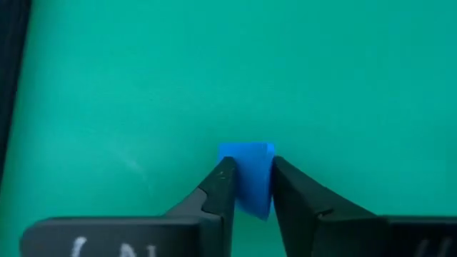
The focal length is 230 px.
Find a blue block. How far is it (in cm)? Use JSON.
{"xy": [253, 154], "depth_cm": 9.5}
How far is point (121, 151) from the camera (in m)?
0.112
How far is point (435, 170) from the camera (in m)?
0.119
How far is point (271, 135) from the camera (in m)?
0.118
